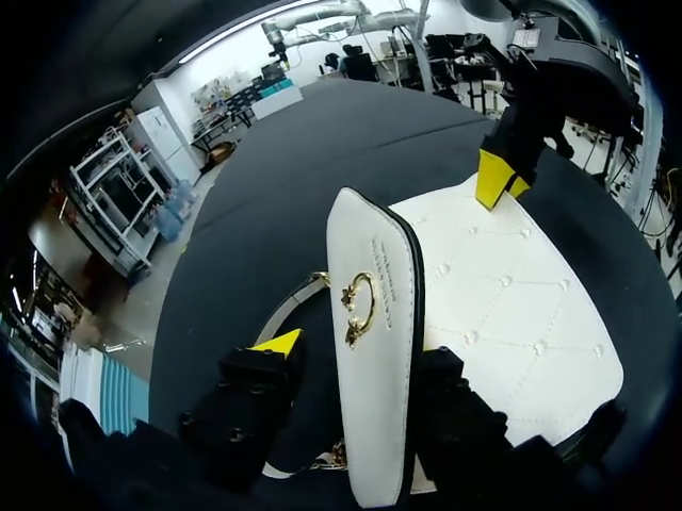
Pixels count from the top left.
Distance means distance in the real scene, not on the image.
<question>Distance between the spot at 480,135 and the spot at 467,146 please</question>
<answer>The vector from the spot at 480,135 to the spot at 467,146 has a length of 57 mm.</answer>
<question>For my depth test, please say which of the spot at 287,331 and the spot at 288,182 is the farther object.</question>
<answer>From the camera's viewpoint, the farther of the spot at 287,331 and the spot at 288,182 is the spot at 288,182.</answer>
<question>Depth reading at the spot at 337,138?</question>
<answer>As far as I can tell, the spot at 337,138 is 442 mm from the camera.</answer>
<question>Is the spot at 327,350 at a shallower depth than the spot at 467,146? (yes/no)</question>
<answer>Yes</answer>
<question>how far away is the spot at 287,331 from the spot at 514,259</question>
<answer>The segment joining the spot at 514,259 and the spot at 287,331 has a length of 187 mm.</answer>
